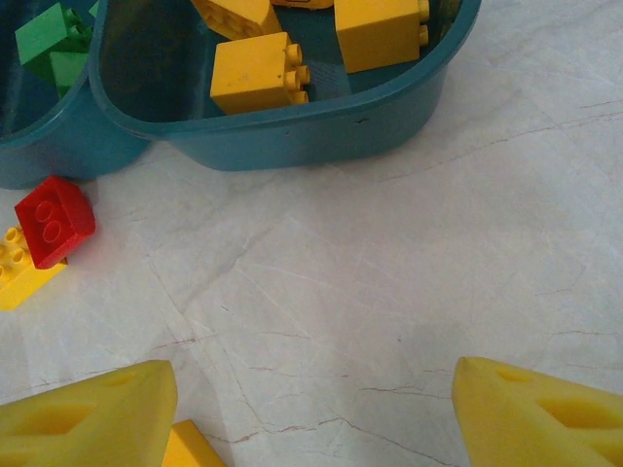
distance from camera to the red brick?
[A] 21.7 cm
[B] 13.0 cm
A

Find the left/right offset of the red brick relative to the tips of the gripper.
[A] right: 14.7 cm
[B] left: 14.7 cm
B

